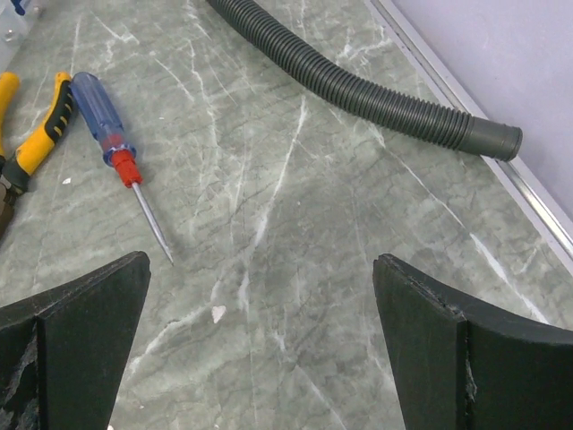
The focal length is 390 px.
Query: How far away from the viewer does point 228,378 sit? Use a full sentence.
Result: The distance between the lens and point 228,378 is 0.193 meters.
Query: Distance between point 228,378 and point 237,239 please
Use a full sentence.
Result: The actual distance between point 228,378 and point 237,239 is close to 0.076 meters.
Query: How far does the camera sit from point 103,164? Use a full sentence.
Result: In camera coordinates, point 103,164 has a depth of 0.253 meters.
Query: how far behind point 55,394, depth-wise, is point 329,29? Use a full sentence.
Result: Depth-wise, point 329,29 exceeds point 55,394 by 0.239 meters.
Query: How far is point 534,255 from me, looking through this camera? Use a full sentence.
Result: From the viewpoint of this photo, point 534,255 is 0.230 meters away.
Query: From the camera, how far is point 237,239? Use a full sentence.
Result: Point 237,239 lies at roughly 0.230 meters from the camera.
Query: What's the 3D distance point 534,255 to point 55,394? Use a full sentence.
Result: In the real scene, point 534,255 and point 55,394 are separated by 0.246 meters, point to point.
Query: Tell me the distance between point 103,164 and point 54,171. Use a full sentence.
Result: The segment joining point 103,164 and point 54,171 has a length of 0.032 meters.
